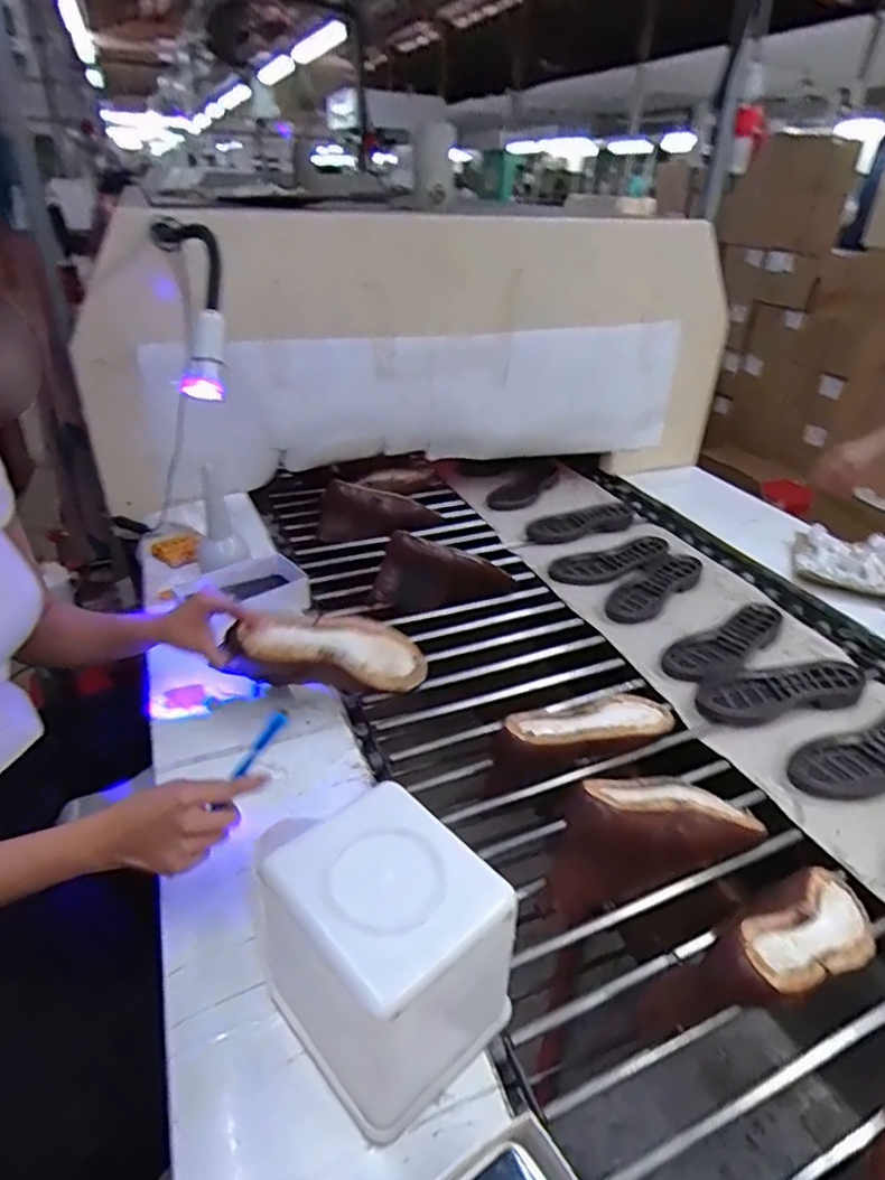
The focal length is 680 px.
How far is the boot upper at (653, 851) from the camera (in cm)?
70.8
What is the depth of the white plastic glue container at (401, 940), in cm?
51.4
